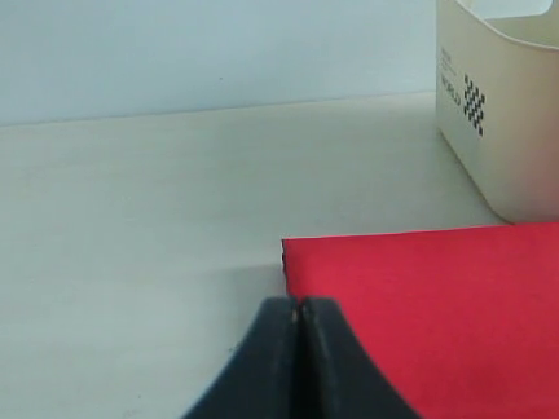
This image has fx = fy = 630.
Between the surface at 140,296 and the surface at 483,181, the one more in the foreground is the surface at 140,296.
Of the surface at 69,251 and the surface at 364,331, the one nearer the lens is the surface at 364,331.
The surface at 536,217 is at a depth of 46.2cm.
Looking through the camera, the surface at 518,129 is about 43.1cm away.
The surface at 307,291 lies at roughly 39.4cm from the camera.
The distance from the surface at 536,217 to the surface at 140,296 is 28.5cm.
